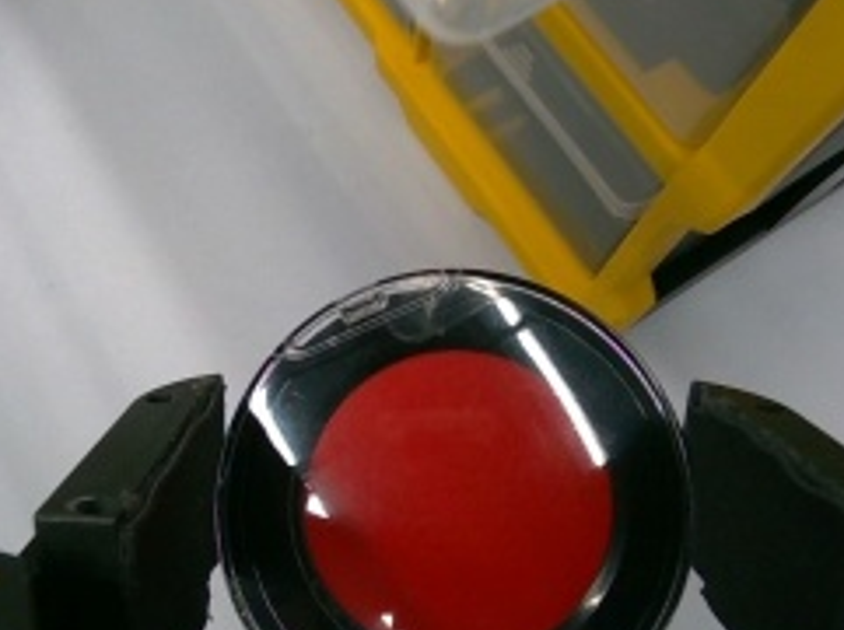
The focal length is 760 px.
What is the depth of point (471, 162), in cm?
30.2
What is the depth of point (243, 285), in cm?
31.3
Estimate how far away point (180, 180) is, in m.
0.324
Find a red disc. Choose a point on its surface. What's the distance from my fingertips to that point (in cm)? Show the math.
Where the fingertips would meet: pixel (437, 415), depth: about 11.2 cm
Red disc: pixel (457, 516), depth: about 8.2 cm
Forward = object depth - fingertip depth = 8.2 - 11.2 = -3.0 cm
Right of the fingertips: about 0.0 cm
Down from the fingertips: about 0.9 cm
Total distance = sqrt(forward^2 + right^2 + down^2) = sqrt((-3.0)^2 + 0.0^2 + 0.9^2) = 3.1 cm
